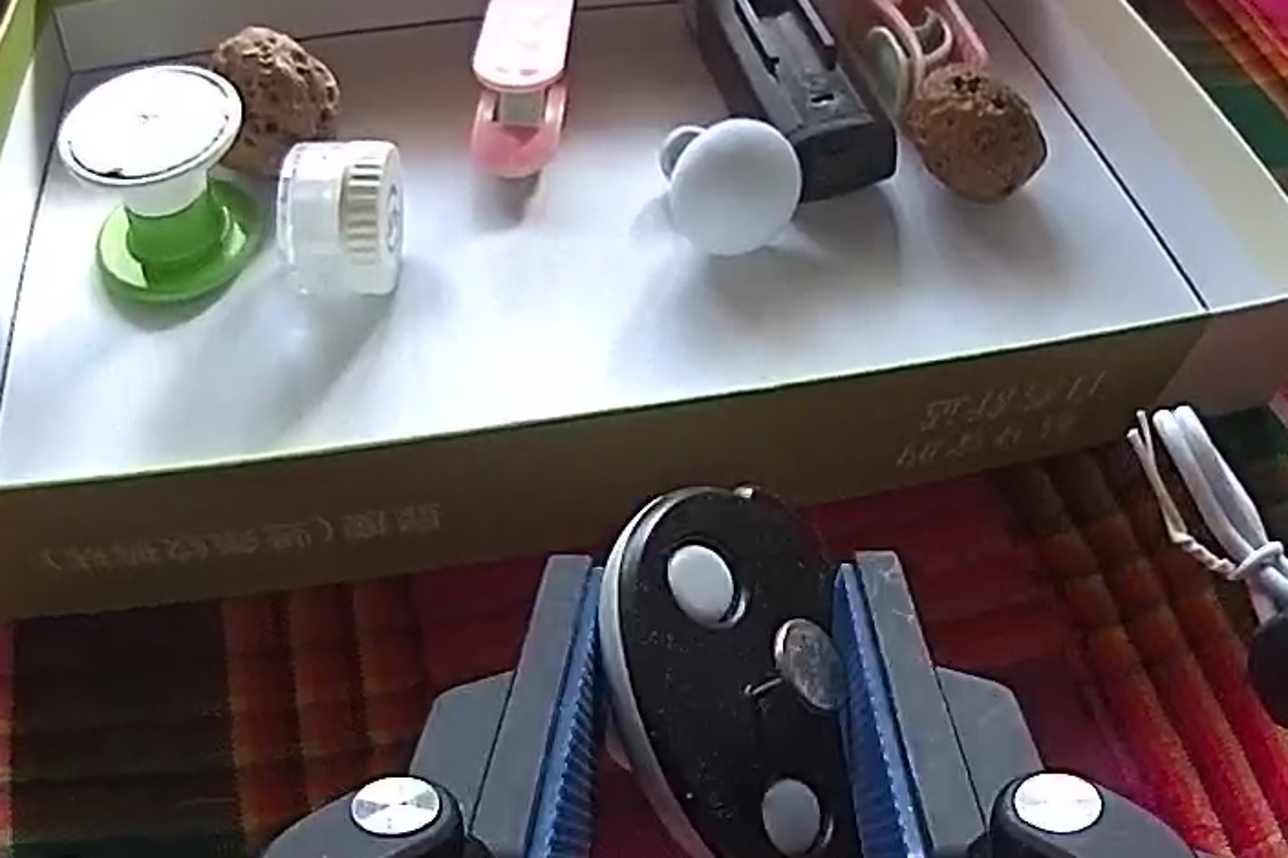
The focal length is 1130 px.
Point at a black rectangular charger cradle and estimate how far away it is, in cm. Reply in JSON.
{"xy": [787, 66], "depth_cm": 22.7}
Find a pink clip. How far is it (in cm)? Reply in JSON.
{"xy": [522, 85], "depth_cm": 20.5}
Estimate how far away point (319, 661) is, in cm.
15.3
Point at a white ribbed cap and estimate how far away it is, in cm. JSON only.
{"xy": [344, 213], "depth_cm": 18.0}
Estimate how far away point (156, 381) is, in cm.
17.9
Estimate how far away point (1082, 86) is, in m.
0.25
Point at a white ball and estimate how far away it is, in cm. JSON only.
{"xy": [741, 185], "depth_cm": 20.5}
